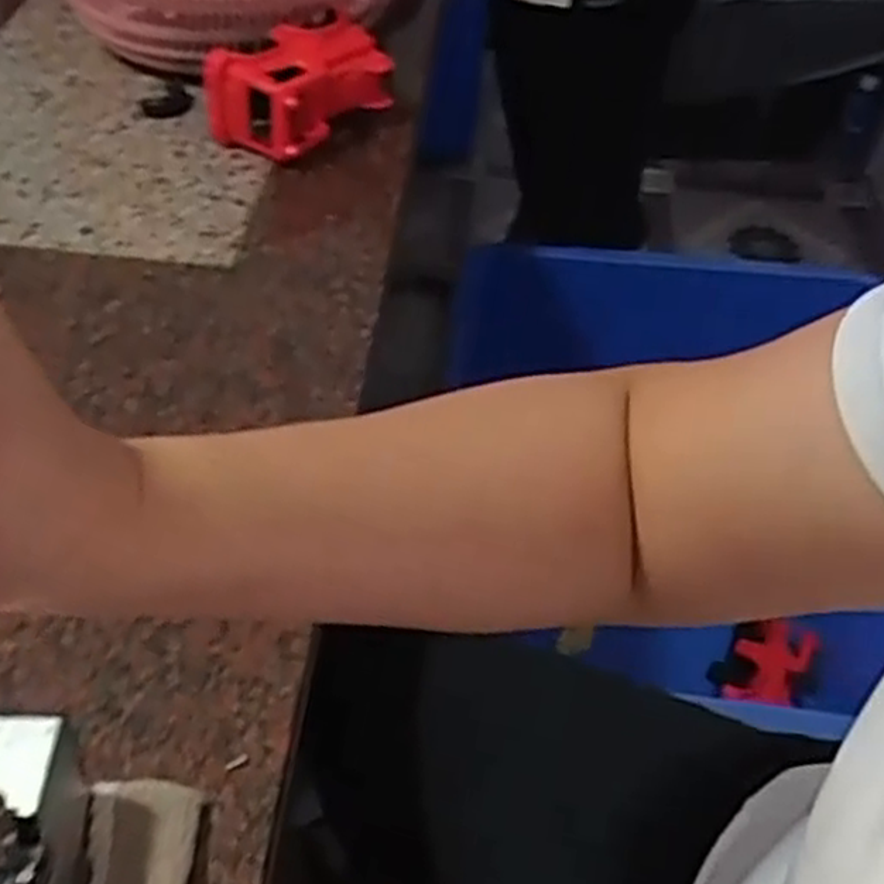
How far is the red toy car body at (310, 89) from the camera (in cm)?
85.7
